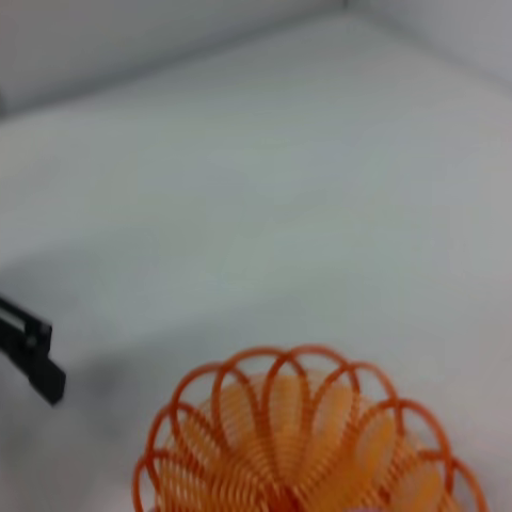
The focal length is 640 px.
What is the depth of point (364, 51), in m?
0.676
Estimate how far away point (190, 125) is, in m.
0.622
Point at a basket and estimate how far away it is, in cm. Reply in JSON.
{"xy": [287, 437], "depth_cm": 30.9}
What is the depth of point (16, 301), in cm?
45.7
